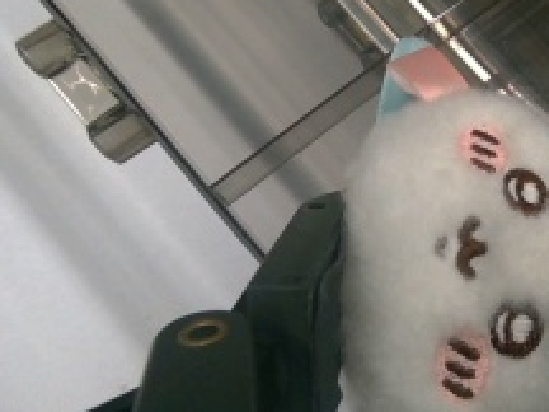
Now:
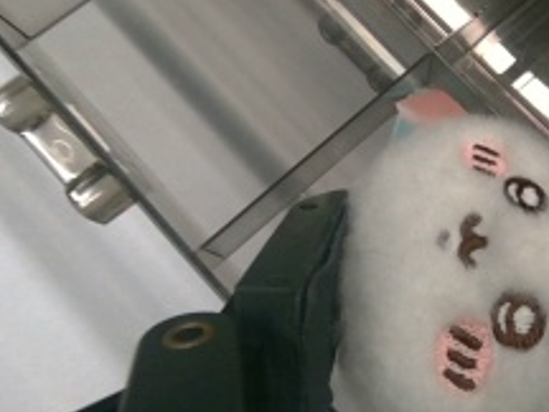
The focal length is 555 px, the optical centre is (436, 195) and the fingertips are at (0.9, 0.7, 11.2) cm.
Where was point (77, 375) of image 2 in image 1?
[70, 325]
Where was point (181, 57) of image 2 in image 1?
[183, 30]
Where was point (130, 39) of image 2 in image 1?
[134, 10]
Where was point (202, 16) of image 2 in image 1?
out of view
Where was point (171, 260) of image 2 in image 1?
[166, 221]
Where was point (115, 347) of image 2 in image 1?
[108, 299]
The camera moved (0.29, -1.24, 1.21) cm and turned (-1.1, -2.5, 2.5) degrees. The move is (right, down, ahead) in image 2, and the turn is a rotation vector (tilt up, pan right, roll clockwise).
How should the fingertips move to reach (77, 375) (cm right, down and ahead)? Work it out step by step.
Match in image 1: (70, 325)
Lens distortion: small
With the camera's turn undone = (70, 325) rotated by (1.1, 2.5, -2.5) degrees = (111, 325)
Shift in y = 325 - 375 = -50 px
Pixels from centre = 325 - 195 = 130 px
Depth = (focal length × move down - pixels from centre × move ahead) / shift = (555 × (-1.24) - 130 × 1.21) / (-50) = (-688.2 - 157.3) / (-50) = -845.5 / (-50) = 16.9 cm
Right of the camera ≈ -11.1 cm
Down from the camera ≈ 5.5 cm
Offset = (right, down, depth) - fingertips = (-11.1, 5.5, 16.9) - (0.9, 0.7, 11.2) = (-12.0, 4.8, 5.7) cm
Would closing now pinch that exact spot? no
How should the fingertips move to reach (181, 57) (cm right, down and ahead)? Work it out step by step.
Match in image 1: (183, 30)
Lens distortion: small
With the camera's turn undone = (183, 30) rotated by (1.1, 2.5, -2.5) degrees = (203, 32)
Shift in y = 32 - 57 = -25 px
Pixels from centre = 32 - 195 = -163 px
Depth = (focal length × move down - pixels from centre × move ahead) / shift = (555 × (-1.24) - (-163) × 1.21) / (-25) = (-688.2 - (-197.23)) / (-25) = -490.97 / (-25) = 19.6 cm
Right of the camera = (x - centre x) × depth / focal length = (181 - 436) × 19.6 / 555 = -9.0 cm
Down from the camera = (y - centre y) × depth / focal length = (57 - 195) × 19.6 / 555 = -4.9 cm
Offset = (right, down, depth) - fingertips = (-9.0, -4.9, 19.6) - (0.9, 0.7, 11.2) = (-9.9, -5.6, 8.4) cm
Would closing now pinch that exact spot? no
